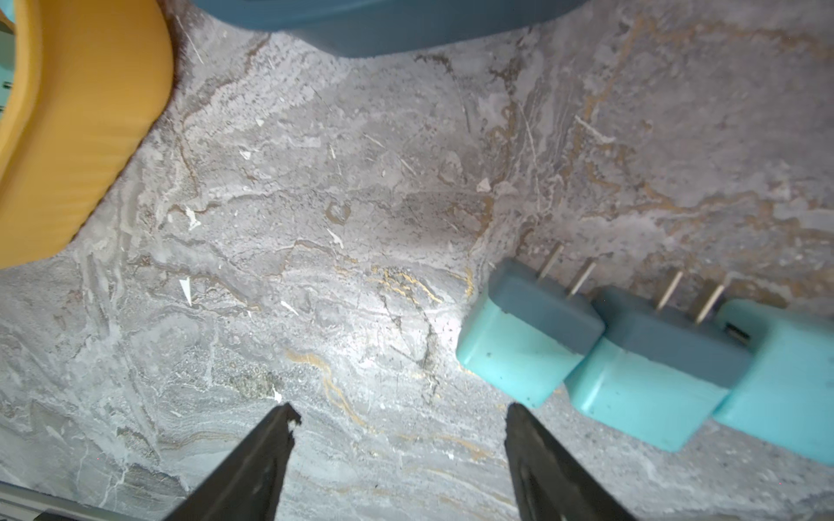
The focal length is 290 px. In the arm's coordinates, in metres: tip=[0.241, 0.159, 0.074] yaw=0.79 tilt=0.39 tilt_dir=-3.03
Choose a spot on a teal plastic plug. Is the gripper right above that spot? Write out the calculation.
Teal plastic plug: pixel (661, 370)
Where the gripper would land: (442, 333)
Offset right in the picture ≈ 0.083 m
Offset up in the picture ≈ 0.011 m (measured parallel to the ground, though from here the point appears below the landing spot)
Picture right, in the arm's axes = (cos(yaw), sin(yaw)) = (cos(0.79), sin(0.79)) = (0.704, 0.710)
Picture up, in the arm's axes = (-sin(yaw), cos(yaw)) = (-0.710, 0.704)
Move = offset right · picture right + offset up · picture up = 0.083 · (0.704, 0.710) + 0.011 · (-0.710, 0.704) = (0.051, 0.067) m
Goal = tip + move = (0.241, 0.159) + (0.051, 0.067) = (0.292, 0.226) m
Length of the move = √(0.051² + 0.067²) = 0.084 m
Lined up (within 0.02 m)? 0.084 ≥ 0.02, so no
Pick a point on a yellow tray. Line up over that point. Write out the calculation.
Yellow tray: pixel (94, 57)
Where the gripper would land: (442, 333)
Offset right in the picture ≈ -0.151 m
Offset up in the picture ≈ 0.122 m
Picture right, in the arm's axes = (cos(yaw), sin(yaw)) = (cos(0.79), sin(0.79)) = (0.704, 0.710)
Picture up, in the arm's axes = (-sin(yaw), cos(yaw)) = (-0.710, 0.704)
Move = offset right · picture right + offset up · picture up = -0.151 · (0.704, 0.710) + 0.122 · (-0.710, 0.704) = (-0.193, -0.021) m
Goal = tip + move = (0.241, 0.159) + (-0.193, -0.021) = (0.048, 0.138) m
Length of the move = √((-0.193)² + (-0.021)²) = 0.194 m
Lined up before moving (within 0.02 m)? 0.194 ≥ 0.02, so no
